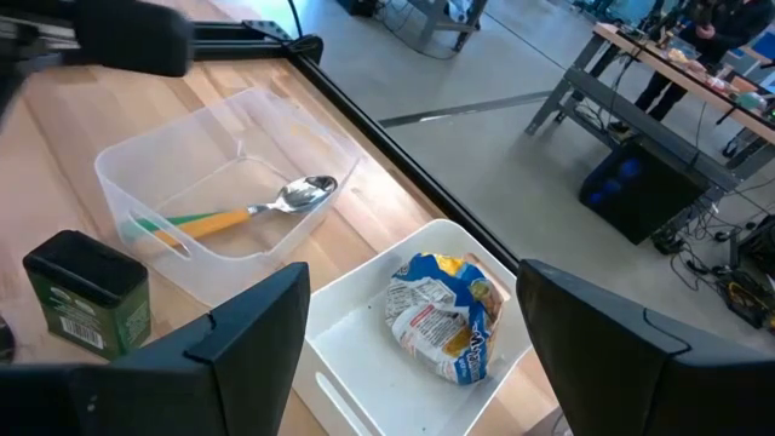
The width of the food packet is 8.7 cm.
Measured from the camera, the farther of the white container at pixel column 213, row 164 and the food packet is the white container.
